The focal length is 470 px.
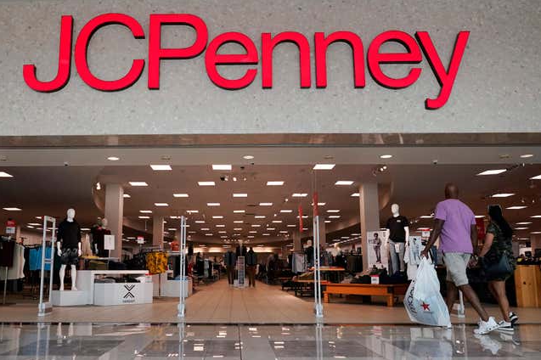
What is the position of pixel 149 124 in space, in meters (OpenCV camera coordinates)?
(-1.14, -0.53, 4.48)

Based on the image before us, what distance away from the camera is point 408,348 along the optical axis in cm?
378

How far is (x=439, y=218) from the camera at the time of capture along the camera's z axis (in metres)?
4.82

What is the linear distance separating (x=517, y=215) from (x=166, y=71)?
65.4 feet

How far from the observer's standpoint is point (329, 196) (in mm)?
16128

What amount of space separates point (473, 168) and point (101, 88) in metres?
8.89

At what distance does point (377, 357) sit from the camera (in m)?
3.37

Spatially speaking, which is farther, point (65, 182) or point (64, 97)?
point (65, 182)

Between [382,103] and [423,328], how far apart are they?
8.02 ft

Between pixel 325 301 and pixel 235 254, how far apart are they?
1023 centimetres

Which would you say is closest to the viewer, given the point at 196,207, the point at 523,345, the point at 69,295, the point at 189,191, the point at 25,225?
the point at 523,345

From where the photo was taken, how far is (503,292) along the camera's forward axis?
490 cm

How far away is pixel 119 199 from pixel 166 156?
334 inches

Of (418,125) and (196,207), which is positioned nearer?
(418,125)

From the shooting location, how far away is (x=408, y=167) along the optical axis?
10725mm

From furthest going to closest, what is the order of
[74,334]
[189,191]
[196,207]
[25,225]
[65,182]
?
[25,225] → [196,207] → [189,191] → [65,182] → [74,334]

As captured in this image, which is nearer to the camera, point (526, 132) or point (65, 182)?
point (526, 132)

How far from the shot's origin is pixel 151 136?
4.51 metres

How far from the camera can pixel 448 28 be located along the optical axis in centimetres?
456

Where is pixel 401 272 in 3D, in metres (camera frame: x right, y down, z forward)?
(2.52, 1.79, 9.10)

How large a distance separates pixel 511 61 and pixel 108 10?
392cm

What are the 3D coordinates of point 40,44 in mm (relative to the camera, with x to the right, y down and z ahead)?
(-2217, -1305, 4545)

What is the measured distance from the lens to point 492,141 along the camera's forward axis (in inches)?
190
